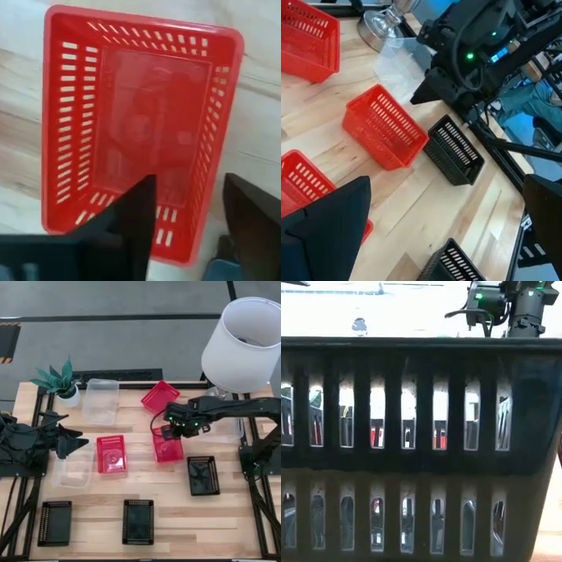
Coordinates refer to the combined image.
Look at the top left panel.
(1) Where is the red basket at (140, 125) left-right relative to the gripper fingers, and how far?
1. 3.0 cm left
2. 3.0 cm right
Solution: 1
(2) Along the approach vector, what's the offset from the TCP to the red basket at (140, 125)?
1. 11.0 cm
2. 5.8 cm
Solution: 1
